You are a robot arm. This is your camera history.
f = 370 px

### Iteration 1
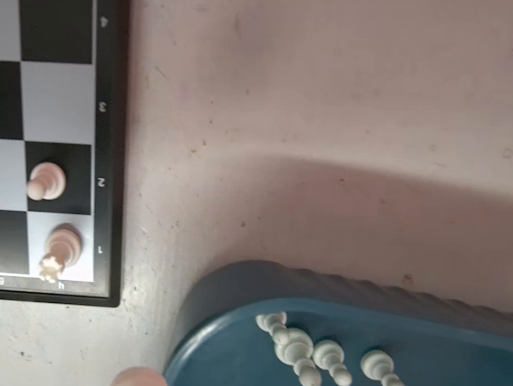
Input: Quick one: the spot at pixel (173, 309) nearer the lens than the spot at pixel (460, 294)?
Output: Yes
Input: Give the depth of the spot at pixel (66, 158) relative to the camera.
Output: 15.5 centimeters
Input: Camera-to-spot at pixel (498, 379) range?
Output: 25.0 centimeters

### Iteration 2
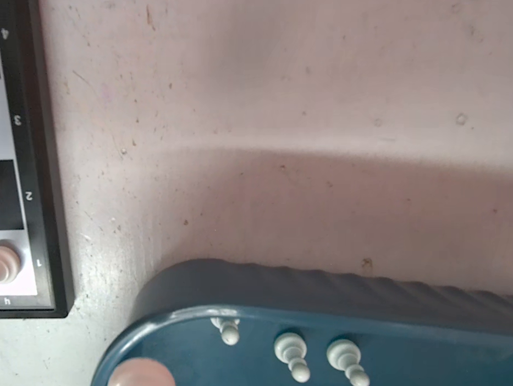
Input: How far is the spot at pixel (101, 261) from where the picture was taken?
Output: 17.8 centimeters
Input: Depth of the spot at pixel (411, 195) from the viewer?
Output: 20.3 centimeters
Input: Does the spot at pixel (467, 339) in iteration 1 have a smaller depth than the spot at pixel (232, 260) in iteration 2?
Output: Yes
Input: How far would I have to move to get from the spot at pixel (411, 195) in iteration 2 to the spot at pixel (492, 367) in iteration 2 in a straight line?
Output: 10.2 centimeters
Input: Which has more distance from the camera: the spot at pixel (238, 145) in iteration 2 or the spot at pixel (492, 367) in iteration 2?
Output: The spot at pixel (492, 367) in iteration 2
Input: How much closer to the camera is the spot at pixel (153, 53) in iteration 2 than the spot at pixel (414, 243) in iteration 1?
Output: 6.2 centimeters
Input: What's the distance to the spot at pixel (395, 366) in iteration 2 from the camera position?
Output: 22.4 centimeters
